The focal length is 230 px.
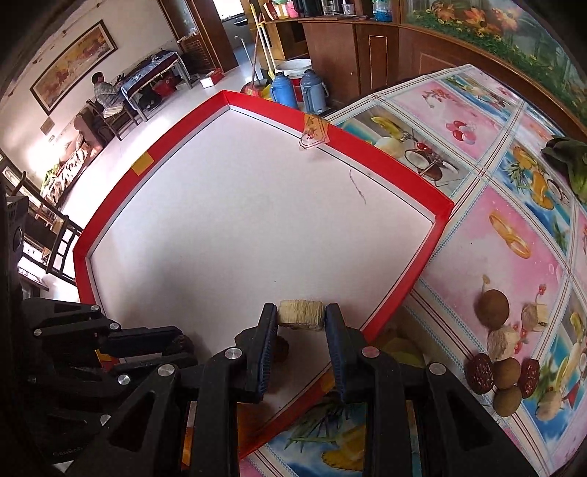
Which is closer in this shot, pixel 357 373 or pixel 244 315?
pixel 357 373

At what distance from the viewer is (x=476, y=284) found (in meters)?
0.123

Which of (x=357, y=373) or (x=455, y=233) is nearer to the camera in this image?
(x=357, y=373)

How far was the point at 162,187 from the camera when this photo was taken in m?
0.192

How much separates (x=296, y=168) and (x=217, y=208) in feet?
0.235

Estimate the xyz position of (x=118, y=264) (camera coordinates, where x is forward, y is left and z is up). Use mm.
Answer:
(169, 178, -11)

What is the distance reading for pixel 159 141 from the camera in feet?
0.609

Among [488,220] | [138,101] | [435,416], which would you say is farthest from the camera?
[138,101]

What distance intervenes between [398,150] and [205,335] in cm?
21.8

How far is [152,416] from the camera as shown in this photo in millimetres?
42

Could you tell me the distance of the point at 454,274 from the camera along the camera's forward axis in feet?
0.427

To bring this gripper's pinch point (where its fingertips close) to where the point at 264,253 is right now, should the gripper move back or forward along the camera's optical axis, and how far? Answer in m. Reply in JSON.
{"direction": "forward", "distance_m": 0.021}

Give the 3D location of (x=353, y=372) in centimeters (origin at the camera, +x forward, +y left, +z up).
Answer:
(7.2, -1.9, -4.3)

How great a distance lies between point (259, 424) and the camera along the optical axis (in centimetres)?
10.8

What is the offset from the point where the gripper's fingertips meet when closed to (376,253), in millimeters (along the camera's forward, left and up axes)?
(12, -48, 36)

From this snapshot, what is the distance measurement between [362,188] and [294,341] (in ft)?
0.384

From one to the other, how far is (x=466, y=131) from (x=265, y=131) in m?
0.230

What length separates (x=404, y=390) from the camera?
0.062 metres

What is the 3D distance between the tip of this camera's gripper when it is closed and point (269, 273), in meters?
0.035

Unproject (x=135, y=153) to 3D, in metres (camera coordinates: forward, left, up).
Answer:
(1.899, 1.889, 1.133)

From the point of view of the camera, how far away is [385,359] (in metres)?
0.072

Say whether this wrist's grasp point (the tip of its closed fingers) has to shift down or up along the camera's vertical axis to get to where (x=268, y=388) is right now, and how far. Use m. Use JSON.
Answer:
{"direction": "down", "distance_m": 0.046}

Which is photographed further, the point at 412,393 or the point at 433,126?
the point at 433,126

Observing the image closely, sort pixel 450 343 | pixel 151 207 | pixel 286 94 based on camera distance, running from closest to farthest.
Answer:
pixel 450 343, pixel 151 207, pixel 286 94

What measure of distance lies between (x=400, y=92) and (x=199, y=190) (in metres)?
0.262

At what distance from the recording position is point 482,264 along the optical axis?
0.417ft

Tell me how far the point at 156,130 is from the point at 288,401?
117.00 inches
